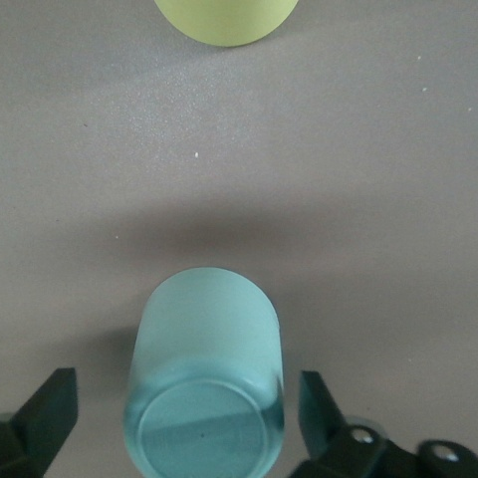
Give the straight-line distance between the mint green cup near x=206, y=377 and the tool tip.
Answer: Looks like 43 millimetres.
